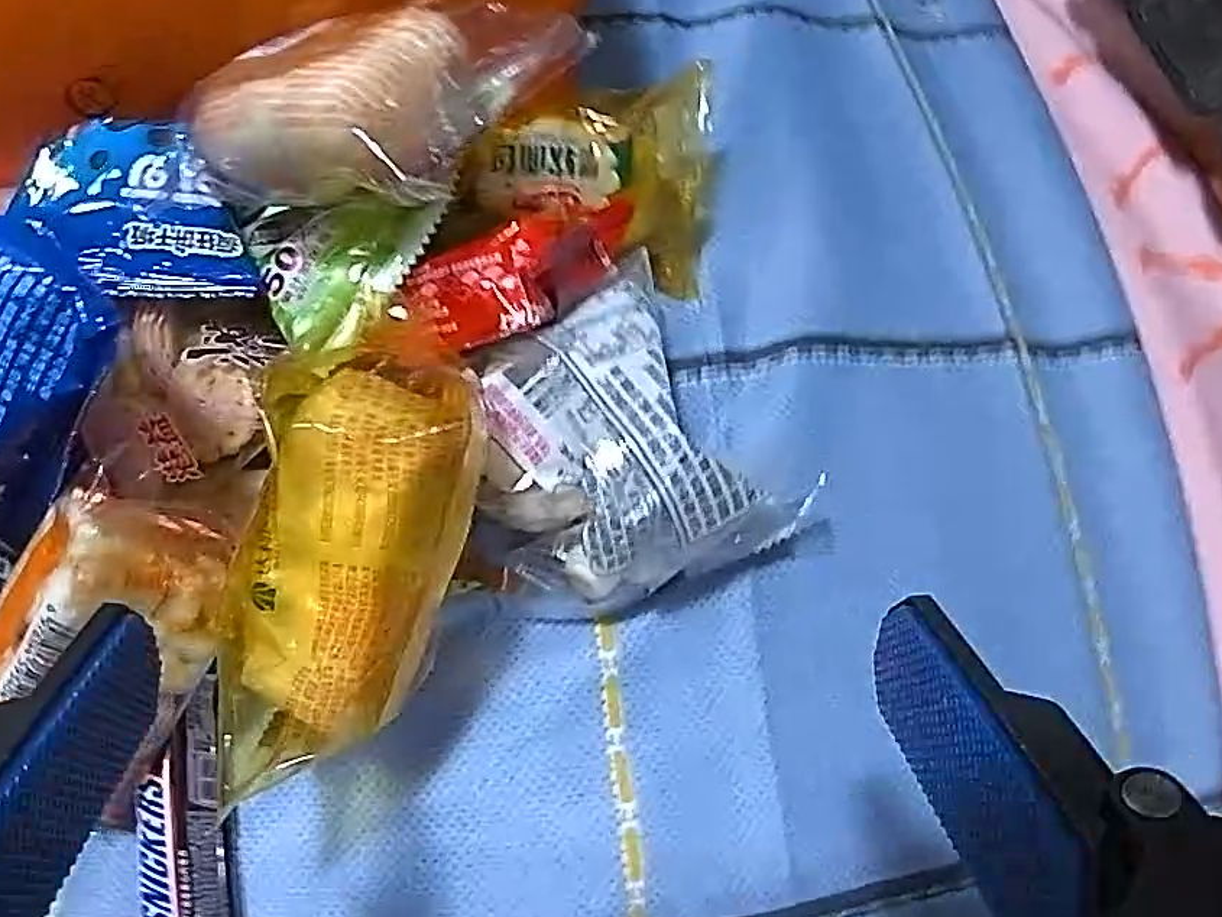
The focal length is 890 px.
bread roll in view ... Yes
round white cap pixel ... Not visible
